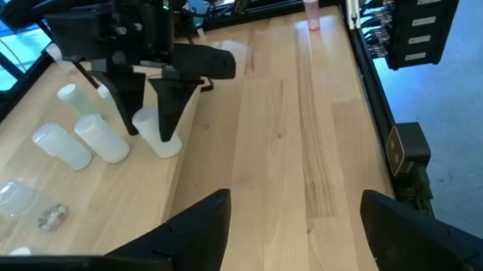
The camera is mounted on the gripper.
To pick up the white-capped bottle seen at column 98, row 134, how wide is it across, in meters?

0.03 meters

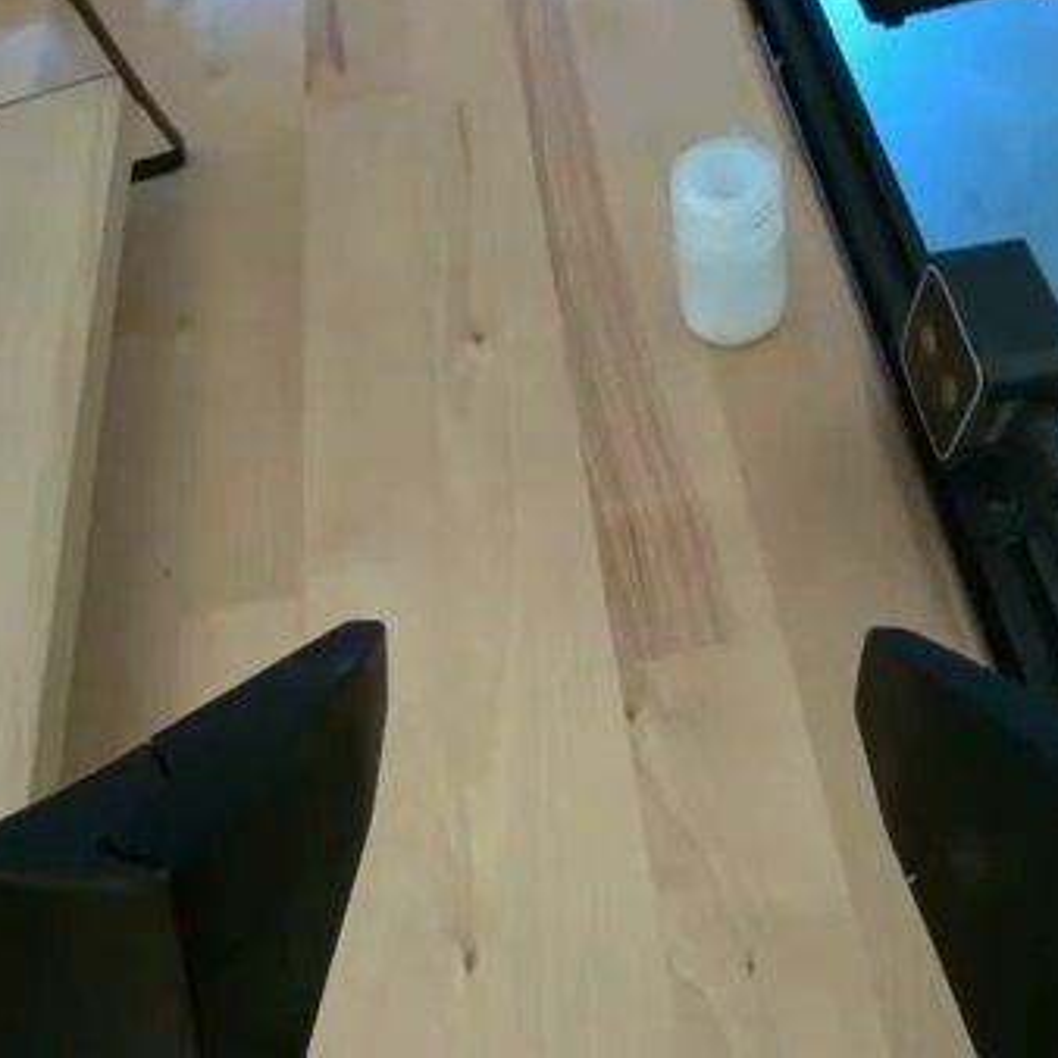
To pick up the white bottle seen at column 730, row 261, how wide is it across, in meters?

0.03 meters

